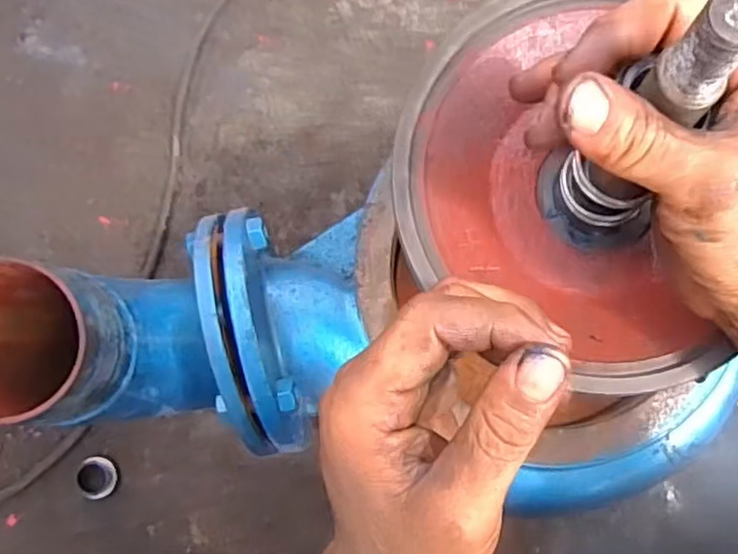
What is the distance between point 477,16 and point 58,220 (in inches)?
22.73

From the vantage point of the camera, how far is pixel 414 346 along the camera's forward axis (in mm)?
214

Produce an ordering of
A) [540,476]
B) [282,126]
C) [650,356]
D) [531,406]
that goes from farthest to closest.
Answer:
[282,126]
[540,476]
[650,356]
[531,406]

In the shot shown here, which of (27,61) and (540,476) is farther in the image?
(27,61)

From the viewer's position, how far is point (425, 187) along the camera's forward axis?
1.076ft

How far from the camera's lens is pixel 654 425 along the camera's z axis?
46.6 cm

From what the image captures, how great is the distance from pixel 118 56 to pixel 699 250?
0.726 m

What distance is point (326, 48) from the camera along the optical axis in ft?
2.584

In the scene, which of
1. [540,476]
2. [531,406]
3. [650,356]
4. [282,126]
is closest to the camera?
[531,406]

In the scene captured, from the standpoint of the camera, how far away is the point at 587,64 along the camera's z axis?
24.6 cm

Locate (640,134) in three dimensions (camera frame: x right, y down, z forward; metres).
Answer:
(0.093, -0.047, 0.220)

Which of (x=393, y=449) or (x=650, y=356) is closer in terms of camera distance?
(x=393, y=449)

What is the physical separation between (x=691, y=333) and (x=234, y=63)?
62.8cm

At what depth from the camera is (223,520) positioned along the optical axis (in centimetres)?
68.1

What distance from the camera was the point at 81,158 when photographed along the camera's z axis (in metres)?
0.775

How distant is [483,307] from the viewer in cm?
21.4

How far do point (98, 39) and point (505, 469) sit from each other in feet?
2.489

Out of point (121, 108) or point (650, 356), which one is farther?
point (121, 108)

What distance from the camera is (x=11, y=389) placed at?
0.489m

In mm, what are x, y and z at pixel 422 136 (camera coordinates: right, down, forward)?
(29, -66, 332)

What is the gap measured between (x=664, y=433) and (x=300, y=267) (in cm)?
31.7

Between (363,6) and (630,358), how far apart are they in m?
0.609

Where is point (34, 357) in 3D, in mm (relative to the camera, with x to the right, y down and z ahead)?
(-241, 65, 507)
